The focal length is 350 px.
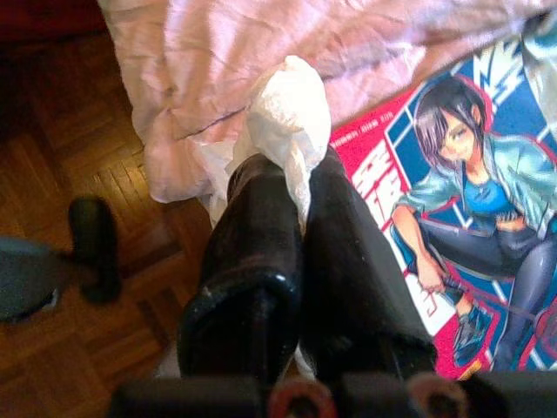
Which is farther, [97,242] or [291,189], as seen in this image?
[97,242]

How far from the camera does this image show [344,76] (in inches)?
7.85

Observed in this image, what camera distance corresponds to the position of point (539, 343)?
0.22 m

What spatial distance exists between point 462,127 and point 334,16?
10.0 cm

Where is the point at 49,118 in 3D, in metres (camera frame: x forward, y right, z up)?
(0.631, -0.413, 0.160)

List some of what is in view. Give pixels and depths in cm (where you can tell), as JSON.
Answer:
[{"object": "crumpled white tissue", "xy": [284, 112]}, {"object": "pink quilt", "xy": [260, 53], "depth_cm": 19.6}, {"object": "comic-print sheet", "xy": [470, 200], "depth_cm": 21.2}]

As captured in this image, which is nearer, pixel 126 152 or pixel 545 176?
pixel 545 176

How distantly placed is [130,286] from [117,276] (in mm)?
29

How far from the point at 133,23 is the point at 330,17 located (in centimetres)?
12.4

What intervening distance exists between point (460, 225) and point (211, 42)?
18.5 centimetres

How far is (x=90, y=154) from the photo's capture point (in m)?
0.64

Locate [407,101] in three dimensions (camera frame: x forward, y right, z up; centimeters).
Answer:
(20.4, 7.8, 6.2)

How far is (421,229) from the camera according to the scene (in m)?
0.21

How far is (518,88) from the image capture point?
20.7cm

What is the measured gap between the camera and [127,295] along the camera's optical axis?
64.9cm

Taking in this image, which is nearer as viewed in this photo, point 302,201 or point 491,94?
point 302,201

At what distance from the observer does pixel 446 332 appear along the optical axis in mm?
217

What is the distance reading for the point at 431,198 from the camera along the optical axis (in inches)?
8.31
